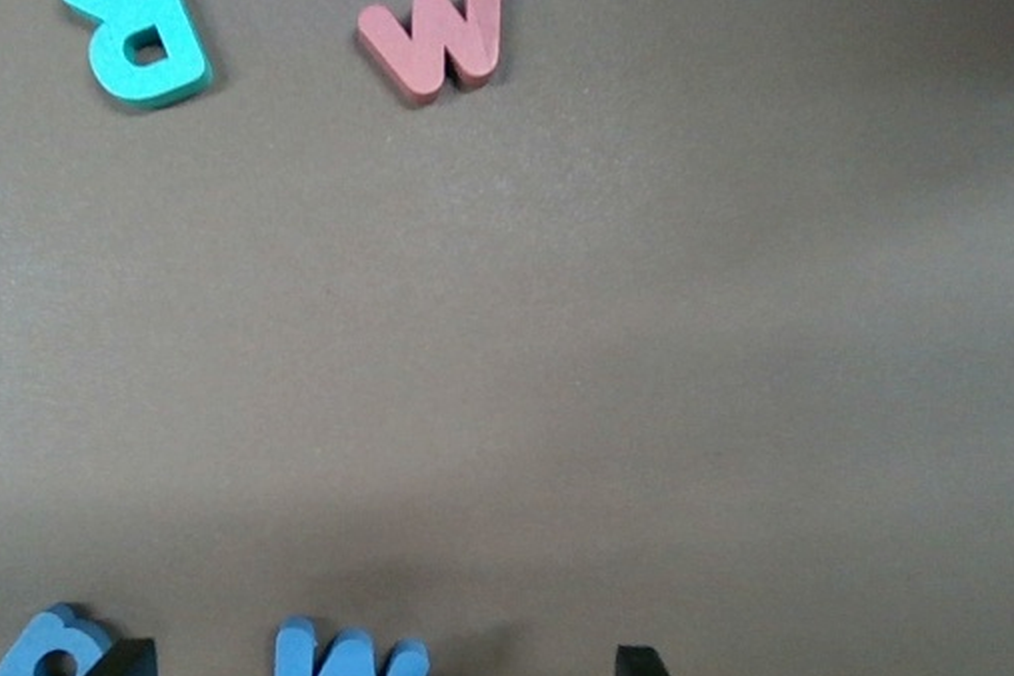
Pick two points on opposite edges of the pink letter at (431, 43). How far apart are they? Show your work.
Real size ~ 3.1 cm
Opposite edges: (378, 61), (499, 22)
Size in the image = sqrt((499 - 378)**2 + (61 - 22)**2) = 127 px
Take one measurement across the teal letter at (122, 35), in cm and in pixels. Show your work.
Real size ~ 2.5 cm
Opposite edges: (88, 51), (185, 8)
Size in the image = sqrt((185 - 88)**2 + (51 - 8)**2) = 106 px
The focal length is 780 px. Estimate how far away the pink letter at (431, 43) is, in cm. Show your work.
Depth = focal length * real size / size in the image = 780 * 3.1 / 127 = 19.0 cm
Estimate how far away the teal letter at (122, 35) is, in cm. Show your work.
Depth = focal length * real size / size in the image = 780 * 2.5 / 106 = 18.4 cm
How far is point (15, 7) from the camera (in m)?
0.184
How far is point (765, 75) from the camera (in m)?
0.197
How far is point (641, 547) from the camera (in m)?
0.202
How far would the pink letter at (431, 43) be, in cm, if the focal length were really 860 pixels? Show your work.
Depth = focal length * real size / size in the image = 860 * 3.1 / 127 = 21.0 cm
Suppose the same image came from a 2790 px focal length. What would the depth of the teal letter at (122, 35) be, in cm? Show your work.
Depth = focal length * real size / size in the image = 2790 * 2.5 / 106 = 65.8 cm
